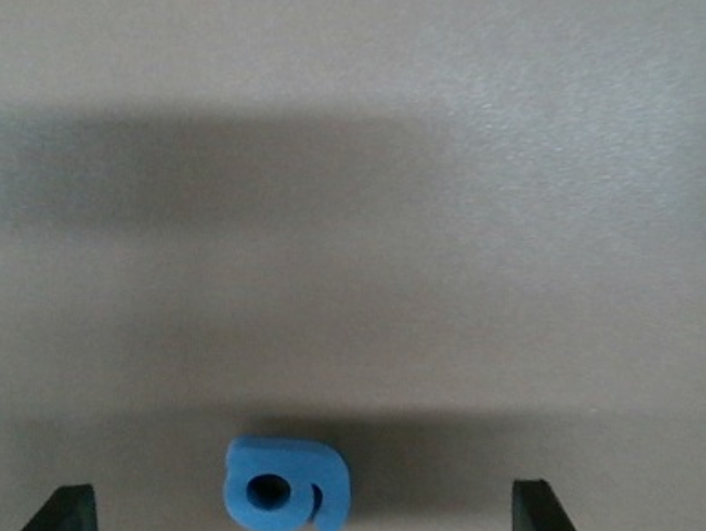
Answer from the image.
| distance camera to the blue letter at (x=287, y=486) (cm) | 19.4 |
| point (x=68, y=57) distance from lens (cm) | 17.7 |
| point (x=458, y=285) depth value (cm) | 18.7 |
